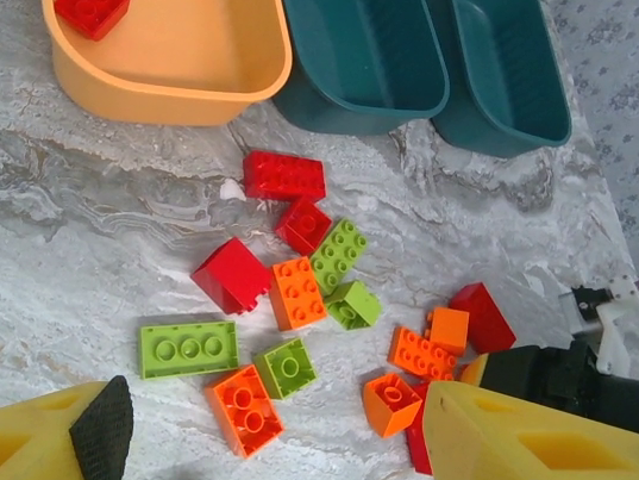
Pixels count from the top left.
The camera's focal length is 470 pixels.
1. If I'm looking through this camera, how far away is the orange brick near 294,295 (inches)? Format: JSON
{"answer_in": 13.2}
2. up or down in the cam view to aim at the red lego near 93,4
Format: JSON
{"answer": "up"}
3. How far forward must the end effector still travel before its fingertips draw level with the lime green lego near 202,347 (inches)? Format: JSON
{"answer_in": 6.8}
4. how far forward must the claw go to be level with the red lego near 93,4
Give it in inches. Format: JSON
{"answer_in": 11.1}
